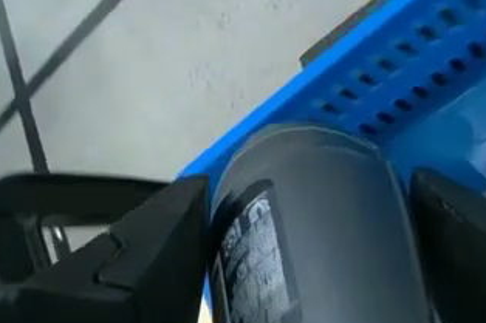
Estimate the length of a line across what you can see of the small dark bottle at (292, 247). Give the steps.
True span ≈ 3.5 cm
Edges: (217, 247), (415, 247)
Span in the image = 415 - 217 = 198 px
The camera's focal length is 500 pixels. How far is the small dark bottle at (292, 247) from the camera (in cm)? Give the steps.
Distance = focal length * true span / span in the image = 500 * 3.5 / 198 = 8.8 cm
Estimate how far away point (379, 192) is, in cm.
9.2
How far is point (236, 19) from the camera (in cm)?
130.1
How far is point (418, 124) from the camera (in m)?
0.172
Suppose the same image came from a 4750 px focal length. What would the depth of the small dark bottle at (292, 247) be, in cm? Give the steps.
Distance = focal length * true span / span in the image = 4750 * 3.5 / 198 = 84.0 cm
